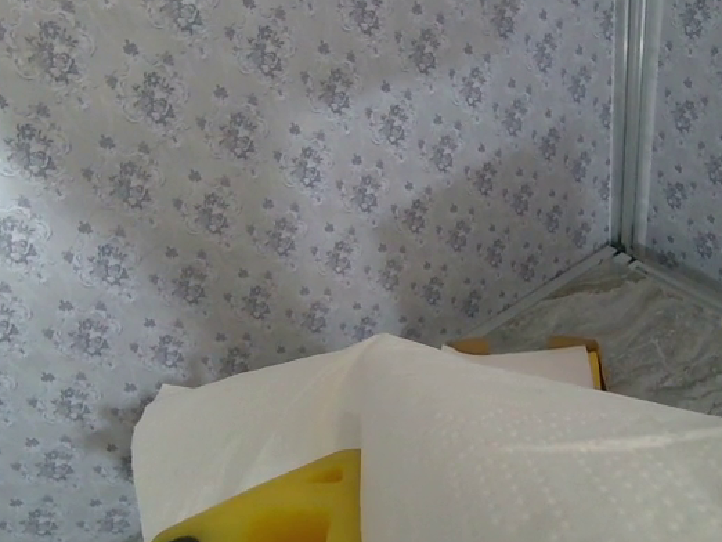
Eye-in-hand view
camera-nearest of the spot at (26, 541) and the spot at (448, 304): the spot at (26, 541)
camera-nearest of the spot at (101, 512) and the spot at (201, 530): the spot at (201, 530)
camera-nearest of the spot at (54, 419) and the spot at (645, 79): the spot at (54, 419)
